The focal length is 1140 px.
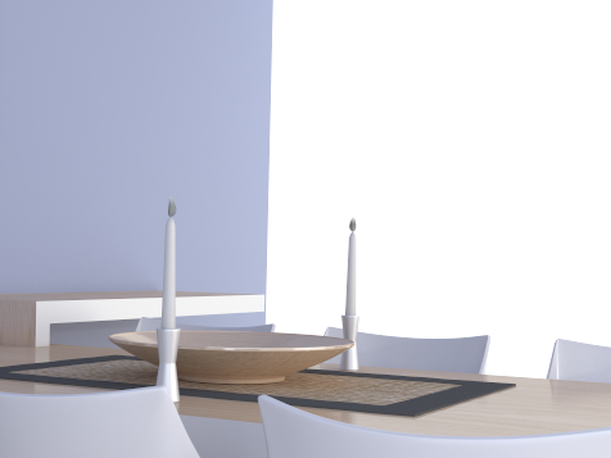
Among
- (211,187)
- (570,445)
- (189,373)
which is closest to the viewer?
(570,445)

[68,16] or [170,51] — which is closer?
[68,16]

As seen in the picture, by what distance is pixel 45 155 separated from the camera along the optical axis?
373 cm

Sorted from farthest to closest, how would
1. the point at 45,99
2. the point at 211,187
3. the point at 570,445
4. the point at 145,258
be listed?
the point at 211,187 > the point at 145,258 > the point at 45,99 > the point at 570,445

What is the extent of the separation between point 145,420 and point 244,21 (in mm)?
3652

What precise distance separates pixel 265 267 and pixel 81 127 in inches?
57.1

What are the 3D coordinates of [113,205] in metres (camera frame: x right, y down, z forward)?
(-0.69, -0.08, 4.07)

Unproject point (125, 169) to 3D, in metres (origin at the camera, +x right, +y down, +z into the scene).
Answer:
(-0.66, -0.22, 4.14)

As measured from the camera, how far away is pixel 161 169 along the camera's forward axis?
435cm

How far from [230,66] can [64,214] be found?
1295mm

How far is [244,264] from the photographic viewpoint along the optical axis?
16.2 feet

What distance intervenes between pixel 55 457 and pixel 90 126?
2.58 meters

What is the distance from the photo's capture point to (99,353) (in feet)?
9.27

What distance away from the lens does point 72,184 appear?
152 inches

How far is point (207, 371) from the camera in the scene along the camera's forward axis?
2.13 meters

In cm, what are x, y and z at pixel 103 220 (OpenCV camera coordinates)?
(-72, -3, 402)

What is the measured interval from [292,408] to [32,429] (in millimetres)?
380

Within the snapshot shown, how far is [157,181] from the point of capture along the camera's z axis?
4330 mm

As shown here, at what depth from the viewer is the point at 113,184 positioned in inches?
160

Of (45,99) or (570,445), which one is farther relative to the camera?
(45,99)

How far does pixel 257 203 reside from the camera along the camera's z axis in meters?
5.06

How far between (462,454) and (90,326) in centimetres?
287

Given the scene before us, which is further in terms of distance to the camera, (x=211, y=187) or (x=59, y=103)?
(x=211, y=187)
